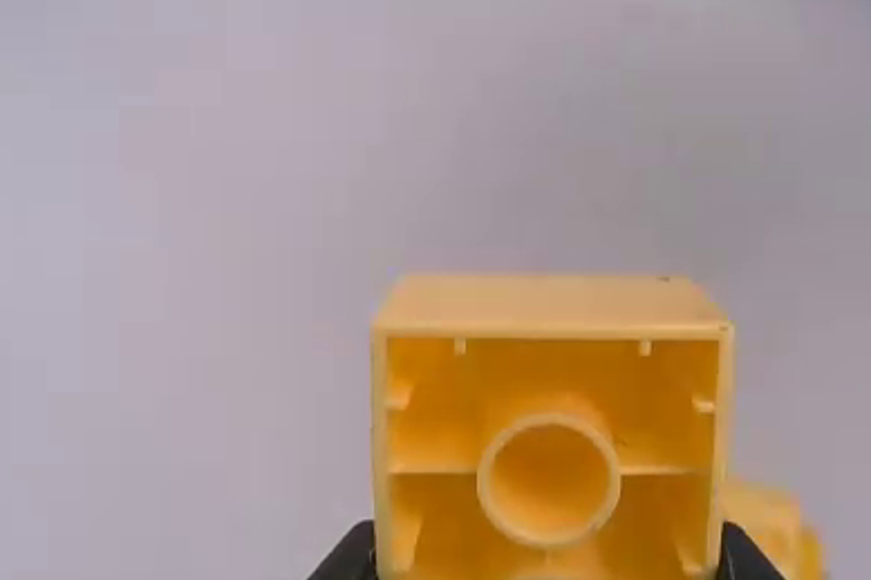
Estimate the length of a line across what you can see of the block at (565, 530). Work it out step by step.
Real size ≈ 3.1 cm
Edges: (377, 530), (719, 530)
Apparent size = 719 − 377 = 342 px
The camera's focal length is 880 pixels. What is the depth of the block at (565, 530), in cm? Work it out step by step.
Depth = focal length × real size / apparent size = 880 × 3.1 / 342 = 8.0 cm
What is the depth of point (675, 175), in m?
0.353
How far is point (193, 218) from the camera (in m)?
0.294
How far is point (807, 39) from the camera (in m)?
0.421
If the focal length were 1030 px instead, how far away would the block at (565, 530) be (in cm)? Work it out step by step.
Depth = focal length × real size / apparent size = 1030 × 3.1 / 342 = 9.3 cm
